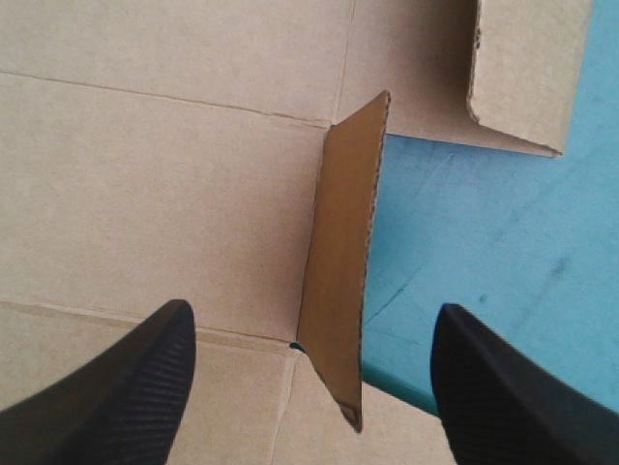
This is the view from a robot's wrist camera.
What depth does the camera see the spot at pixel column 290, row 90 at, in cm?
Around 21.3 cm.
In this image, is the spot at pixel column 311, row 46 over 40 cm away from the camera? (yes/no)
No.
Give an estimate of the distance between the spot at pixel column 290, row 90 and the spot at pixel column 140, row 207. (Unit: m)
I get 0.087 m.
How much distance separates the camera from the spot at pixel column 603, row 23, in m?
The spot at pixel column 603, row 23 sits about 0.208 m away.
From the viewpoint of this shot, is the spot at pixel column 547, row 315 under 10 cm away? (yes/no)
No.
